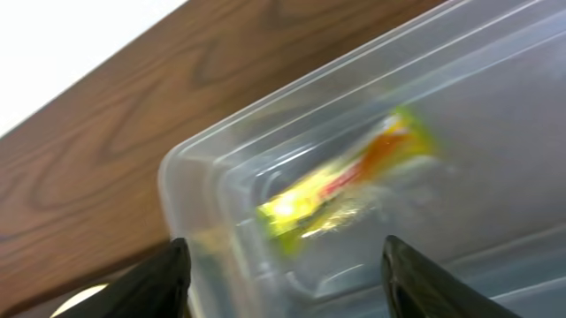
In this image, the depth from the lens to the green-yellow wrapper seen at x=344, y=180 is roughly 20 cm.
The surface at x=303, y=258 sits 21 cm from the camera.
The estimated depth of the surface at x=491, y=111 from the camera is 19 cm.
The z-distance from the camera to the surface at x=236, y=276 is 24 cm.
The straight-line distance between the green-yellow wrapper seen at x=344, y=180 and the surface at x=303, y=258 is 6 cm.
